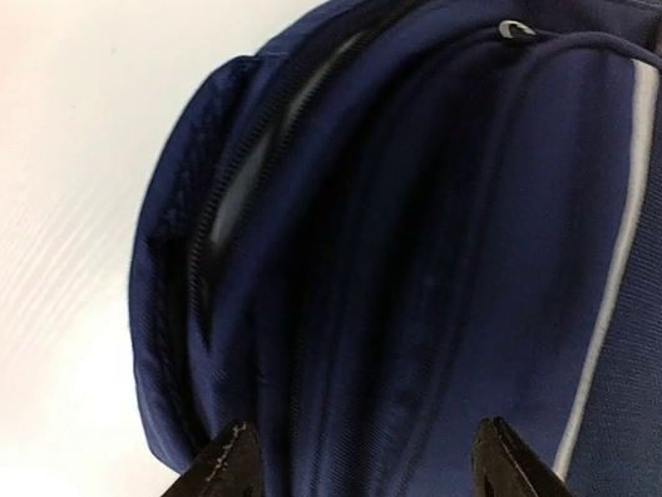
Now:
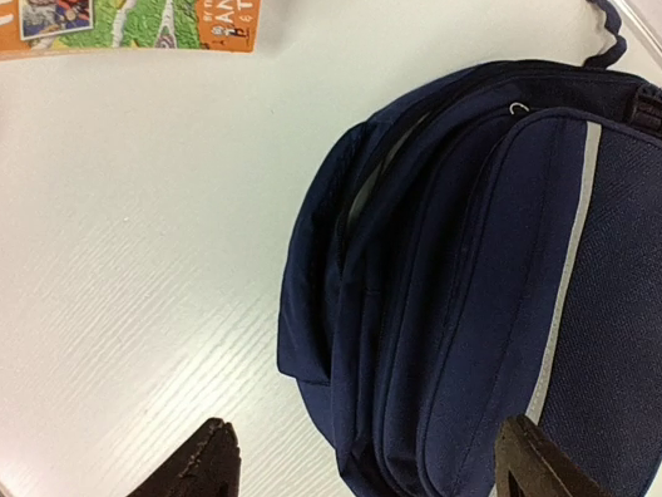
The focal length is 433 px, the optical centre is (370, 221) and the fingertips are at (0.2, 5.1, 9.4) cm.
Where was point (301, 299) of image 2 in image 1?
[150, 385]
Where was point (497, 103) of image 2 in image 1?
[477, 19]
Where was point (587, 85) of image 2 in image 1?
[601, 4]
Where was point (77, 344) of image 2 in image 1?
out of view
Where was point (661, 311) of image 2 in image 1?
out of view
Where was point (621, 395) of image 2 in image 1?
[649, 456]
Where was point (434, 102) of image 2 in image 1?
[368, 16]
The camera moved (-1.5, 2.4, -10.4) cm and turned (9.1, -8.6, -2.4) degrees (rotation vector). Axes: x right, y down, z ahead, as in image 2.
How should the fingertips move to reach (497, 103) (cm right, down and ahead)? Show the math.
In image 1: (477, 19)
Lens distortion: large, but it has little effect on this depth
Corrected for the turn = (477, 19) rotated by (-9.1, 8.6, 2.4) degrees = (548, 96)
Parallax in x = 548 - 497 = 51 px
Pixels from centre = 548 - 370 = 178 px
Depth = (focal length * move right - pixels from centre * move ahead) / parallax = (433 * (-1.5) - 178 * (-10.4)) / 51 = (-649.5 - (-1851.2)) / 51 = 1201.7 / 51 = 23.6 cm
Right of the camera ~ 7.2 cm
Down from the camera ~ -6.8 cm
Offset = (right, down, depth) - fingertips = (7.2, -6.8, 23.6) - (0.2, 5.1, 9.4) = (7.0, -11.9, 14.2) cm
Between the fingers? no
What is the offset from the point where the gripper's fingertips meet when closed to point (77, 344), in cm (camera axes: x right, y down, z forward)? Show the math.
In image 1: out of view, so can't triangulate
Depth by eye ~ 25.2 cm
Right of the camera ~ -21.0 cm
Down from the camera ~ 8.8 cm
Offset = (right, down, depth) - fingertips = (-21.0, 8.8, 25.2) - (0.2, 5.1, 9.4) = (-21.2, 3.7, 15.8) cm
Between the fingers? no
